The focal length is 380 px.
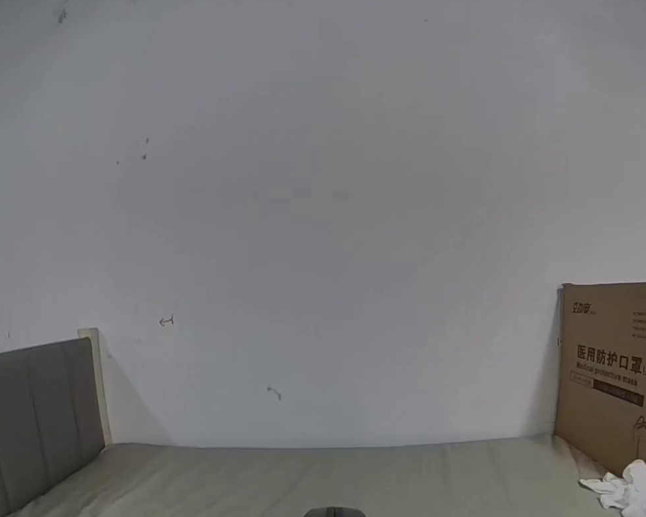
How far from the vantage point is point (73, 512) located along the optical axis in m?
0.555

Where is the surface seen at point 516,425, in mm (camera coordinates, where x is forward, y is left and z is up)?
(1012, -627, -507)

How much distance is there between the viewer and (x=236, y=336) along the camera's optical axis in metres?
1.071

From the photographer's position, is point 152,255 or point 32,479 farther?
point 152,255

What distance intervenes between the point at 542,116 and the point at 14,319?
202.7 centimetres

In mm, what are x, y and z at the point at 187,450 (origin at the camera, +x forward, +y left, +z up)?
(967, 415, -552)

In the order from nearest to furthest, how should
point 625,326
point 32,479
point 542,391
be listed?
1. point 32,479
2. point 625,326
3. point 542,391

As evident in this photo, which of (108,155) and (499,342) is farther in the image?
(108,155)

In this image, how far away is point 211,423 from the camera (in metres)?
1.039

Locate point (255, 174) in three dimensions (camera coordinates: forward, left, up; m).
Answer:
(1.128, 0.202, 0.259)

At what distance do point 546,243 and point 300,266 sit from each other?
2.573 ft

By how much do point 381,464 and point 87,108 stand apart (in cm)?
155.4

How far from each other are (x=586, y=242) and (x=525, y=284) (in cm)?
29.5

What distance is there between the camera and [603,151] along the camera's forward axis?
3.660ft

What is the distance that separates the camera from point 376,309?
42.11 inches

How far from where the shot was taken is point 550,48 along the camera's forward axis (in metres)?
1.173

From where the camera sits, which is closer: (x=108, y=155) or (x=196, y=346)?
(x=196, y=346)

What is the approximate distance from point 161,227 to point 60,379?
54.1 cm

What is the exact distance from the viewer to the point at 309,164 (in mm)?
1127

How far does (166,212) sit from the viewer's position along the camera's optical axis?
1123 mm

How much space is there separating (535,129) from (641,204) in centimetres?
51.3

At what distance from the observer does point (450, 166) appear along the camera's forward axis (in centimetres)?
111.7

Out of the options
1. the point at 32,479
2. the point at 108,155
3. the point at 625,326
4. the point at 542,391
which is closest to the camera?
the point at 32,479
